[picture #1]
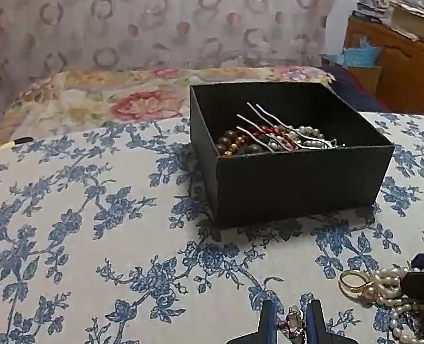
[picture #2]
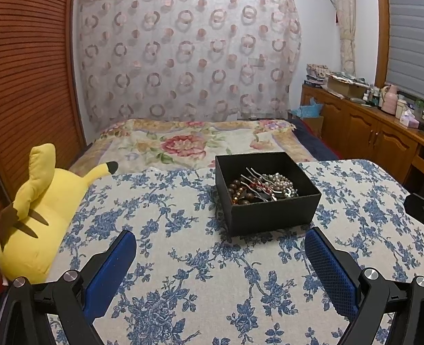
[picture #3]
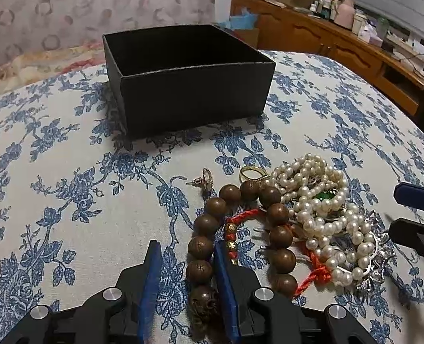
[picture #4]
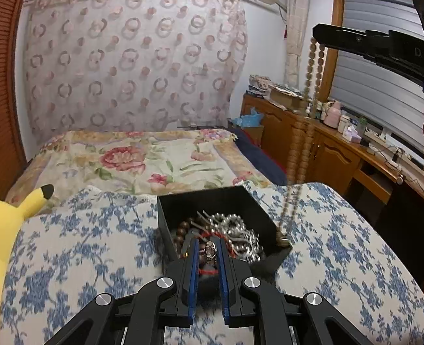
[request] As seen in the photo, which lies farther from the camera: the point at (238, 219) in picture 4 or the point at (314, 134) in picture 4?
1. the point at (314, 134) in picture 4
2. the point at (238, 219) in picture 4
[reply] 1
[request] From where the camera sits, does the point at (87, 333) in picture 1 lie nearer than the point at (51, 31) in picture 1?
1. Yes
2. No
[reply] 1
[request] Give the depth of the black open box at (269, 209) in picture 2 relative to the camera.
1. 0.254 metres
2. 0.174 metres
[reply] 1
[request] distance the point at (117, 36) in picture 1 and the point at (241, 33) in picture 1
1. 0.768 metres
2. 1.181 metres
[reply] 1
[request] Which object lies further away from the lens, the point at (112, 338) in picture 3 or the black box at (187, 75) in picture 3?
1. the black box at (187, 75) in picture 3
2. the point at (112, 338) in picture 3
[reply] 1
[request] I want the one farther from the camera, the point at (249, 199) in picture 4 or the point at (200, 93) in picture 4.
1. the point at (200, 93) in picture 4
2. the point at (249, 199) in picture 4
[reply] 1
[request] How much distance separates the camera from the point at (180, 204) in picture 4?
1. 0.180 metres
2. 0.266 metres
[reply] 2
